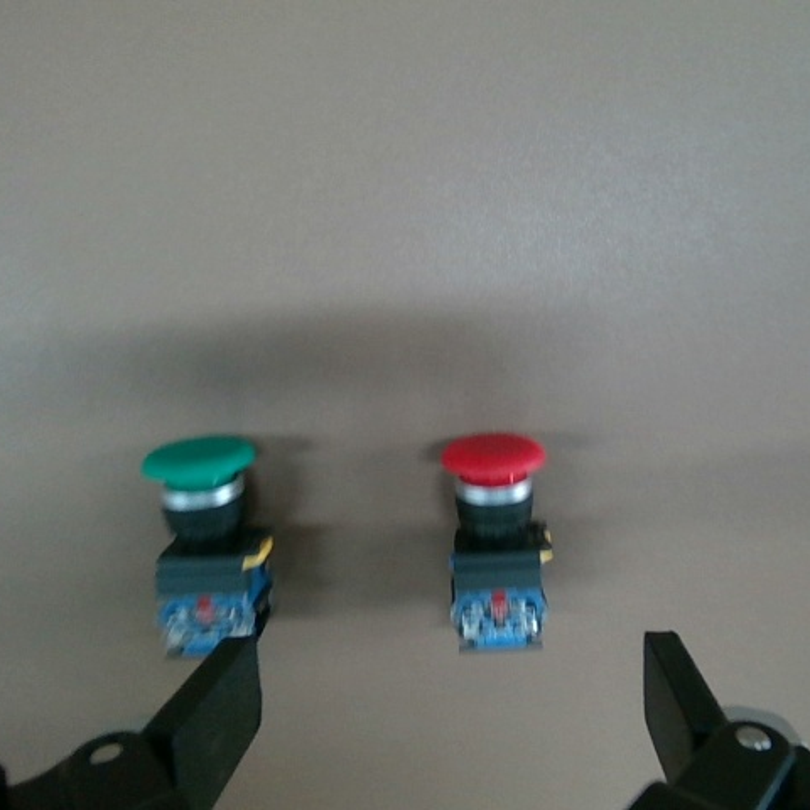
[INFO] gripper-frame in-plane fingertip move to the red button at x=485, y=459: 8 millimetres to the right, then 31 millimetres up.
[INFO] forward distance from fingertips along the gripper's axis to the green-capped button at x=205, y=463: 77 millimetres.
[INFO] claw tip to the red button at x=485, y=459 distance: 89 millimetres.
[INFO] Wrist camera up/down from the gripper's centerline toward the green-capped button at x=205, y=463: Up.
